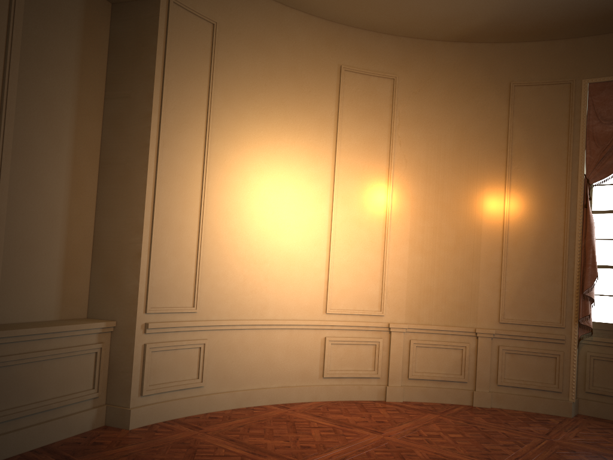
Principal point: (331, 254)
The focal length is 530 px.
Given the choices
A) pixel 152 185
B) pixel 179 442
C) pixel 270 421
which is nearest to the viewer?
pixel 179 442

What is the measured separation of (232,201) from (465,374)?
328cm

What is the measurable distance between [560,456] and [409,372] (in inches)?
79.0

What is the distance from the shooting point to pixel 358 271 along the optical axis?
19.9ft

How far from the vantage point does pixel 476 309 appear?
6170mm

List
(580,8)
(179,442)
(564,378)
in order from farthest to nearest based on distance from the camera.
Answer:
(564,378) → (580,8) → (179,442)

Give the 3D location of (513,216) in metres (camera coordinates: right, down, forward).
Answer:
(2.12, -0.44, 6.15)

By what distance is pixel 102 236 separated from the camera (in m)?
4.68

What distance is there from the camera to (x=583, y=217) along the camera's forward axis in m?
5.88

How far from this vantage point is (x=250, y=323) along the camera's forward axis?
5417 mm

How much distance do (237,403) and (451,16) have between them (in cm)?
467

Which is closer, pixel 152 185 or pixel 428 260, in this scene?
pixel 152 185

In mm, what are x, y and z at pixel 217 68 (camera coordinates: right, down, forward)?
(-1105, -1811, 5172)

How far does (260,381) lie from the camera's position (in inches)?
218

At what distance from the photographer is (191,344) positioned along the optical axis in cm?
499

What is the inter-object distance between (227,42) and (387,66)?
195cm

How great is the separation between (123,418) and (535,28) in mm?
5764

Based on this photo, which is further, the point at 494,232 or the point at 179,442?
the point at 494,232

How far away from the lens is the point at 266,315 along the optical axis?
5.59 m

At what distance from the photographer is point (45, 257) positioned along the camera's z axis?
13.9 feet

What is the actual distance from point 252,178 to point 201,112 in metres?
0.83

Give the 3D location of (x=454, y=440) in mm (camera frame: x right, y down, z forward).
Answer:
(1089, 1646, 4700)
